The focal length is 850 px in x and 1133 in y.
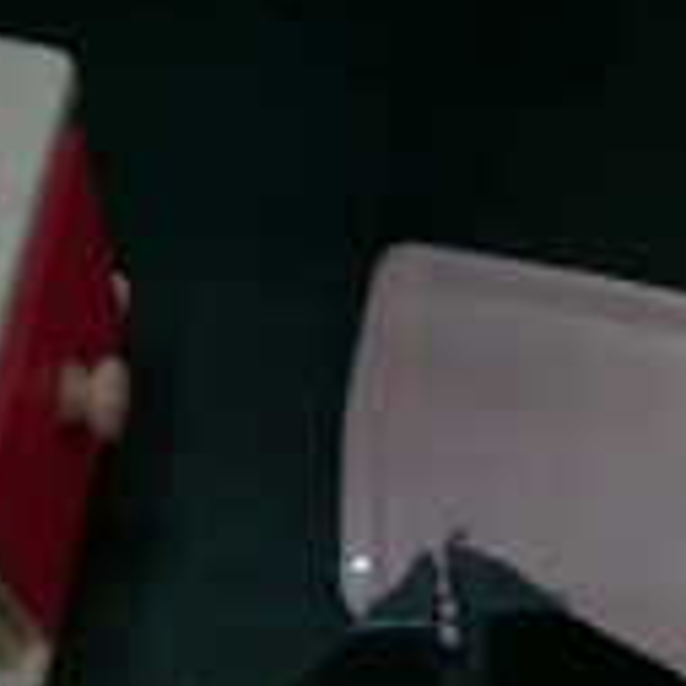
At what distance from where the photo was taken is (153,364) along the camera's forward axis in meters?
0.378

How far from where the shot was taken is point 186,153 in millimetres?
425

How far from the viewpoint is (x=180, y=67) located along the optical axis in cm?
44.4

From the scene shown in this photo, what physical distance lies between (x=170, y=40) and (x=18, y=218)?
0.594 ft

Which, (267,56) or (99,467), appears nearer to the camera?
(99,467)

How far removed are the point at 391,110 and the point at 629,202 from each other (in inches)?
4.94

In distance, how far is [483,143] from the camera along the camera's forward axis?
43.5 centimetres

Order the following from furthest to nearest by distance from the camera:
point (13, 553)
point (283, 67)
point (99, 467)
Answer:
point (283, 67) → point (99, 467) → point (13, 553)

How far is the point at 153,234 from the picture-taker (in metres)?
0.405

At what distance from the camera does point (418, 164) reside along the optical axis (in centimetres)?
42.8

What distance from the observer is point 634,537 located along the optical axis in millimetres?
347

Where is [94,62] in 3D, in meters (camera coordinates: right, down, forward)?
(-0.121, -0.103, 0.445)

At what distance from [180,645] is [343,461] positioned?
85 millimetres

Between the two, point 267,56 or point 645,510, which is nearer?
point 645,510

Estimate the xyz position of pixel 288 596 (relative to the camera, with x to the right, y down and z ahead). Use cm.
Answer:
(-2.1, 7.6, 33.6)

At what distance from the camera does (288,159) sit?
16.74 inches

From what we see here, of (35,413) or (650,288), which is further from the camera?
(650,288)

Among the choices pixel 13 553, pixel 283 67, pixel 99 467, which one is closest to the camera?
pixel 13 553

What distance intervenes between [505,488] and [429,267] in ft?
0.287

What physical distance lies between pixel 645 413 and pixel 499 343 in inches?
2.77

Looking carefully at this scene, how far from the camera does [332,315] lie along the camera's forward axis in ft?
1.282

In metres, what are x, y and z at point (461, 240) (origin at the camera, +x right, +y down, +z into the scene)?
(0.058, -0.037, 0.410)

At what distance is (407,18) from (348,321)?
150 millimetres
